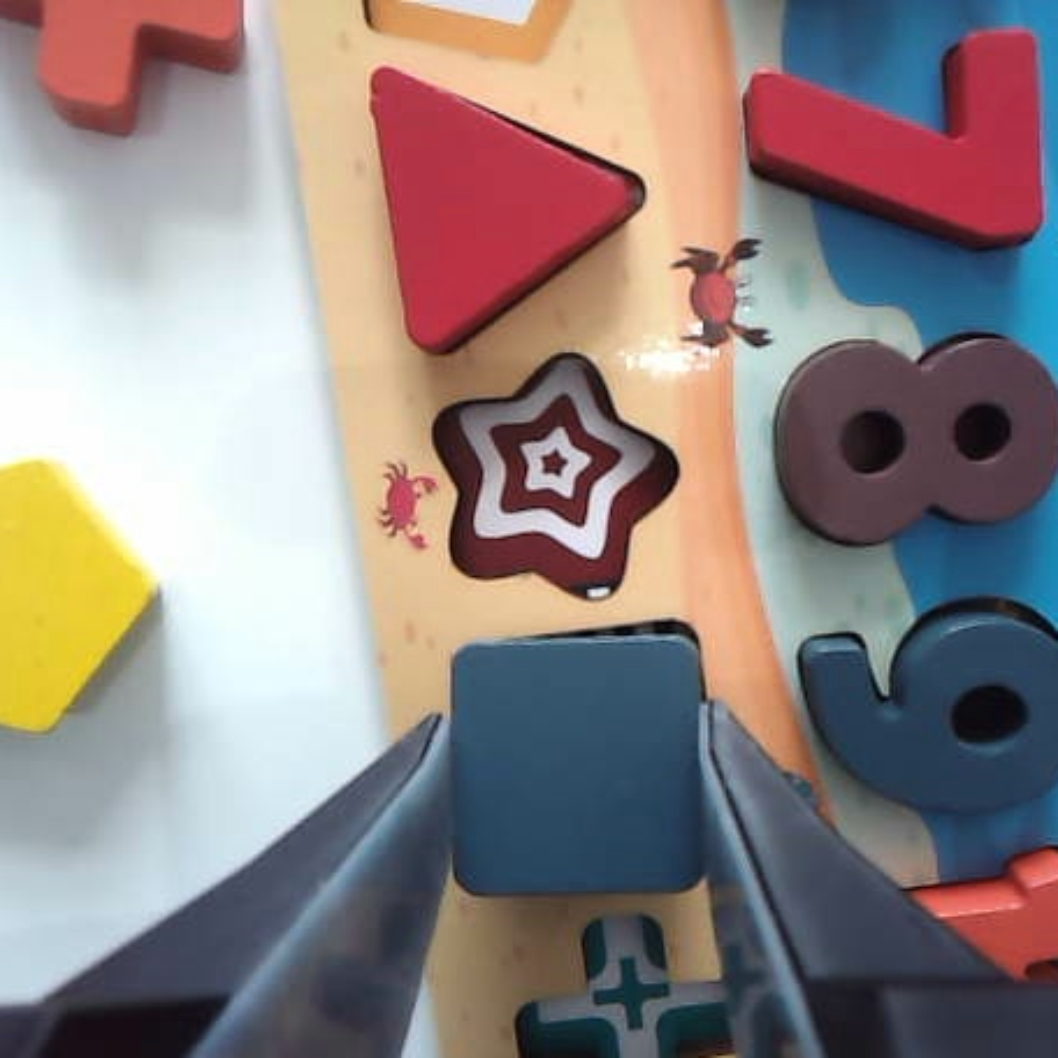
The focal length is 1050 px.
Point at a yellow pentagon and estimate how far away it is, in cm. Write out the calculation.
Position in the image: (10, 590)
Endpoints: (19, 462), (19, 729)
Size in the image = 729 - 462 = 267 px
True size: about 3.3 cm
Depth = focal length * true size / size in the image = 1050 * 3.3 / 267 = 13.0 cm
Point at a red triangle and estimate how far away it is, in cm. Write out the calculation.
Position in the image: (483, 200)
Endpoints: (417, 344), (515, 121)
Size in the image = sqrt((515 - 417)^2 + (344 - 121)^2) = 244 px
True size: about 3.1 cm
Depth = focal length * true size / size in the image = 1050 * 3.1 / 244 = 13.3 cm
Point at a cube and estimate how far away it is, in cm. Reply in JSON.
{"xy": [576, 766], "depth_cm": 13.1}
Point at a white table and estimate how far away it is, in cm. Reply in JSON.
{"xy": [138, 346], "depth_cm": 14.4}
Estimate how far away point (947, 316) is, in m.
0.146
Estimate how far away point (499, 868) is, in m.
0.131
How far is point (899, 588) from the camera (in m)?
0.151
